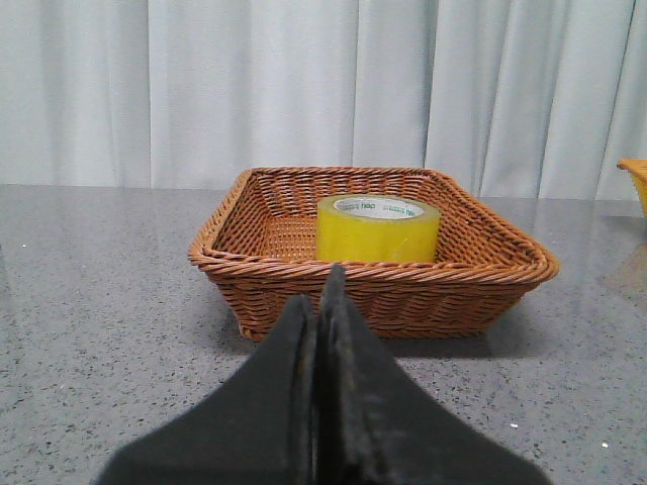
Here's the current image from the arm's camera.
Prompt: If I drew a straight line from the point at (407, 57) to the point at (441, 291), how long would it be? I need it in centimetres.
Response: 51.9

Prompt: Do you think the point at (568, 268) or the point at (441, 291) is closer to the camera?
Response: point at (441, 291)

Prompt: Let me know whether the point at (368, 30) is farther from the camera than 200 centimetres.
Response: no

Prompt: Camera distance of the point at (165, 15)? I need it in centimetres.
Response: 71.5

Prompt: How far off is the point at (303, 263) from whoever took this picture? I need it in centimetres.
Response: 30.3

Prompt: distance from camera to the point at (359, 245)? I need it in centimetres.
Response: 40.6

